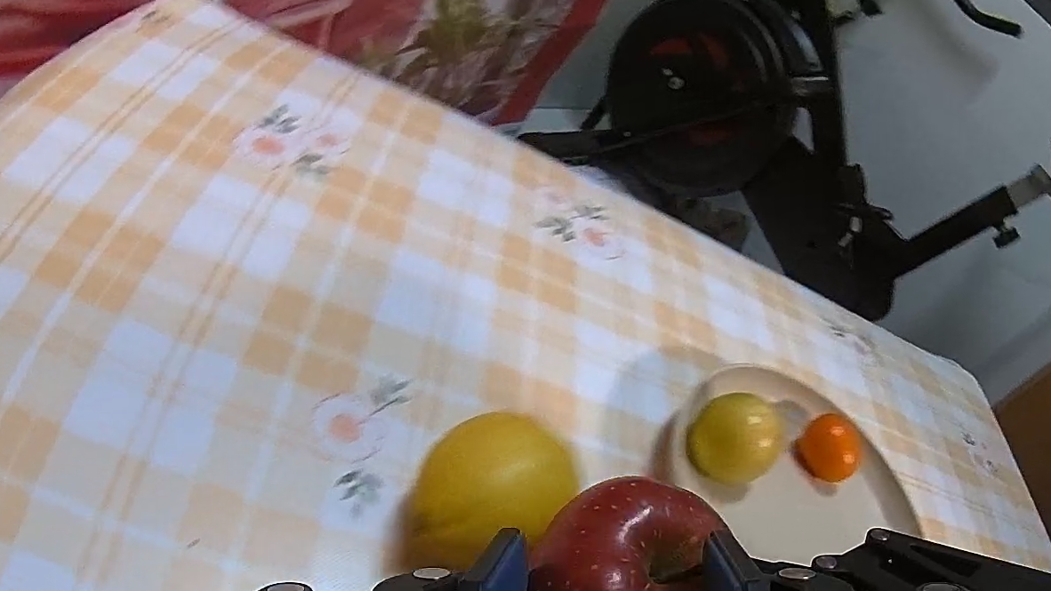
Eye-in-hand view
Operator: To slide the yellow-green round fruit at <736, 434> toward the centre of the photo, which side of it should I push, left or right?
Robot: right
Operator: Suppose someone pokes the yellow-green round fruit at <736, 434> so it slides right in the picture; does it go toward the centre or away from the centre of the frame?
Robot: away from the centre
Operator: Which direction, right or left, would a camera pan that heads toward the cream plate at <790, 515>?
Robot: right
